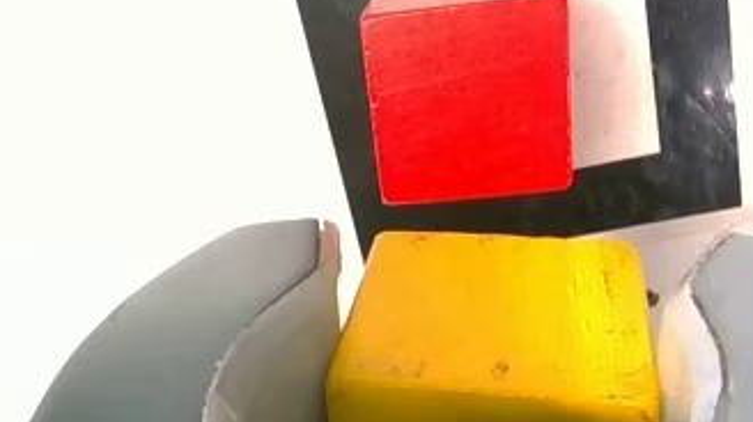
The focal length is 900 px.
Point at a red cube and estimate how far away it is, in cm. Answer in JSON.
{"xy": [467, 60], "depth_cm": 17.9}
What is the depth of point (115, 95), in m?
0.231
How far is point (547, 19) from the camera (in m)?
0.173
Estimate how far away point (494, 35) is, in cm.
17.6
